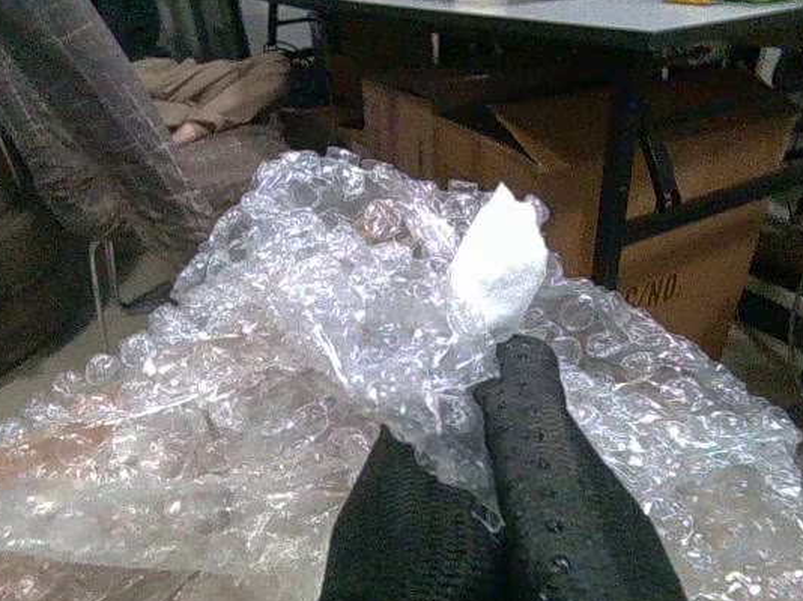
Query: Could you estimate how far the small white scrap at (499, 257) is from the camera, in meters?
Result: 0.087 m
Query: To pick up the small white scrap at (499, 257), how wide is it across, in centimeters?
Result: 1.3 cm
